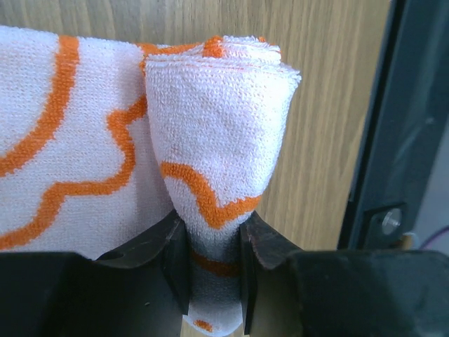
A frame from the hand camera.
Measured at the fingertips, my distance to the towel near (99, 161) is 6.2 cm.
